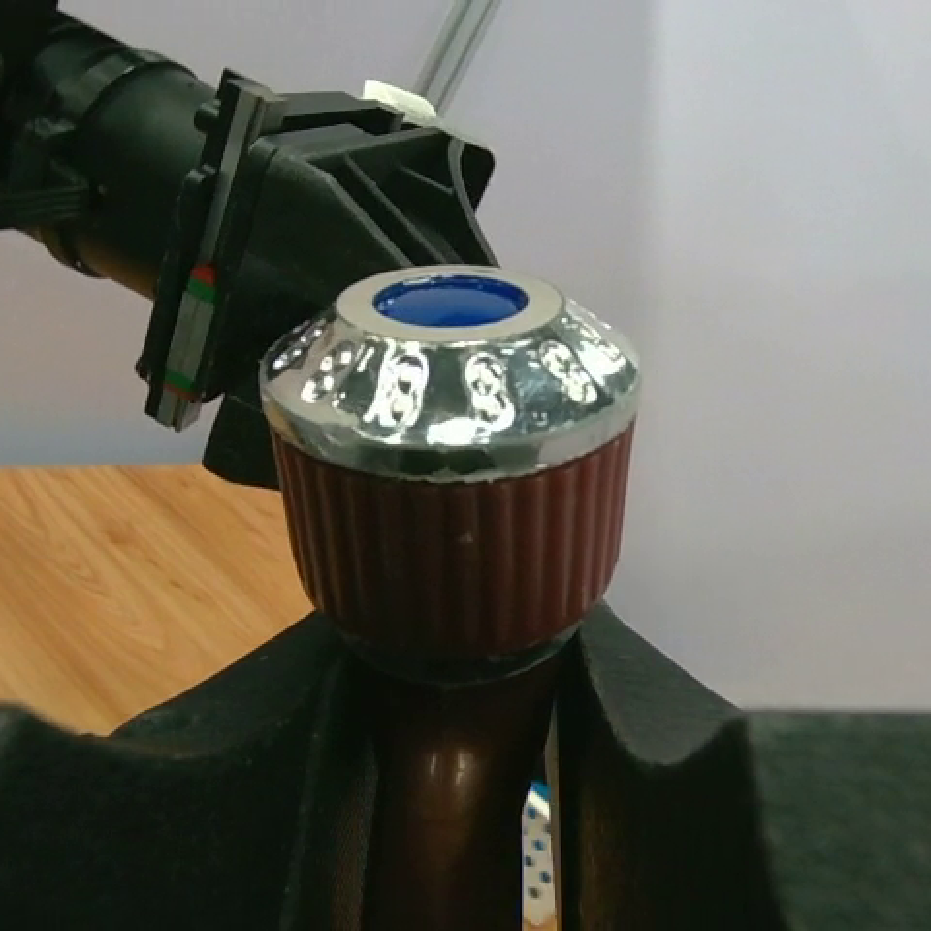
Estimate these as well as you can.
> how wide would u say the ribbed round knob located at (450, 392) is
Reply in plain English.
The ribbed round knob located at (450, 392) has a width of 3.3 cm.
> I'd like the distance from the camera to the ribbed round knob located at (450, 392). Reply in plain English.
Relative to the camera, the ribbed round knob located at (450, 392) sits at a depth of 7.2 cm.
